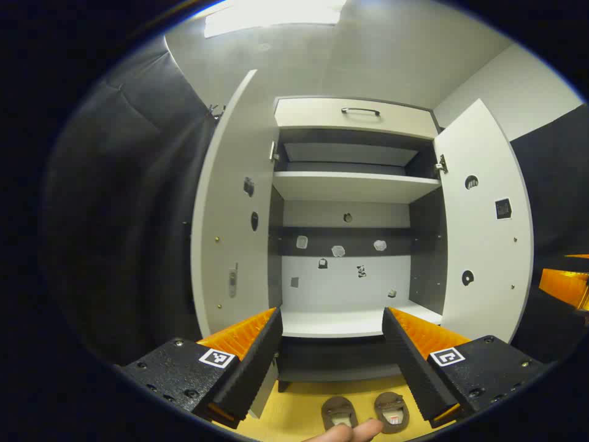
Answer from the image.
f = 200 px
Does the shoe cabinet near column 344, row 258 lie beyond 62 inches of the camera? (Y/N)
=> N.
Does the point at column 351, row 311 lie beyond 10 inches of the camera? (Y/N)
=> Y.
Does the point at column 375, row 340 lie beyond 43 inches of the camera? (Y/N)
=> N.
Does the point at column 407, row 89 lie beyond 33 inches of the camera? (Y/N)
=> Y.
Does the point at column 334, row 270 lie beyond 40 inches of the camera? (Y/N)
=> N.
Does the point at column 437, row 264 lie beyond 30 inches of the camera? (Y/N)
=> N.
